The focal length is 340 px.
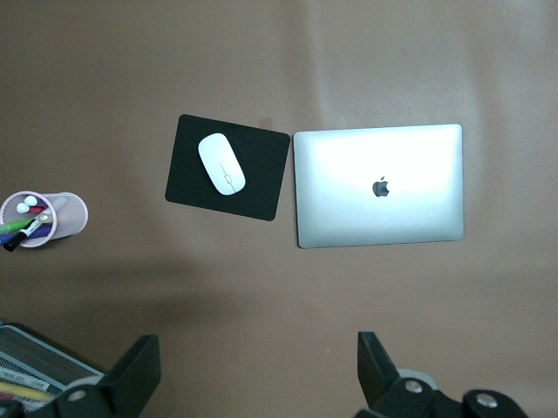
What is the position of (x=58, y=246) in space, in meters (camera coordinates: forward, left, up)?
(0.634, 0.422, -0.063)

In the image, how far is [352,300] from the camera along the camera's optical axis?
0.632m

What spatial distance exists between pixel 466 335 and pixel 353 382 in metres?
0.231

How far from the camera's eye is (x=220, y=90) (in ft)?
2.000

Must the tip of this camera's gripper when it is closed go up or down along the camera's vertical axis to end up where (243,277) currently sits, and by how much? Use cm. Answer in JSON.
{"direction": "down", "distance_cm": 5.9}

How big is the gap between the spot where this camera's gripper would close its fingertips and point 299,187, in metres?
0.463

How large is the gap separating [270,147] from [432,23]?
36.1cm

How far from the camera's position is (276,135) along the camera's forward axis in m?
0.613

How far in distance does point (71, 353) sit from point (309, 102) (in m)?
0.660

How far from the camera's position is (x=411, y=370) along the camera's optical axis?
64.0 centimetres

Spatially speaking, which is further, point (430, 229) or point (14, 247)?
point (430, 229)

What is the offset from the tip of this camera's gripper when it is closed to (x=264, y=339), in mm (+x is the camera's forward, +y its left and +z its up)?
(476, 22, -178)

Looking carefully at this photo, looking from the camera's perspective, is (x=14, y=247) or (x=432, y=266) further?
(x=432, y=266)

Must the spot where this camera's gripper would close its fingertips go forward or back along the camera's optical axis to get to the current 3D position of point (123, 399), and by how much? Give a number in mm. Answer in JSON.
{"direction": "back", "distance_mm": 48}

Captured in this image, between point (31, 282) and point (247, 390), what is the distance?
461mm

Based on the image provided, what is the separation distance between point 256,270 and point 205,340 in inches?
6.67

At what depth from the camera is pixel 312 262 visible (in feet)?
2.063

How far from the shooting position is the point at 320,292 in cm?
63.2

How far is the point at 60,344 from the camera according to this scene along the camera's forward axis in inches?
25.46

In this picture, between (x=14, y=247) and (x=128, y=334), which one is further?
(x=128, y=334)

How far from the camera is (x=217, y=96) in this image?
61.0 centimetres

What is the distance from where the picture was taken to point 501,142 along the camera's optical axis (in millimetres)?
608

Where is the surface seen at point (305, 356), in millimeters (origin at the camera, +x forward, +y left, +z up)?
(641, -45, -274)

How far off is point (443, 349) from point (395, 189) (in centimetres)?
32.0

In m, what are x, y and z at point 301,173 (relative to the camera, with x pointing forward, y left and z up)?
(0.610, -0.035, 0.070)
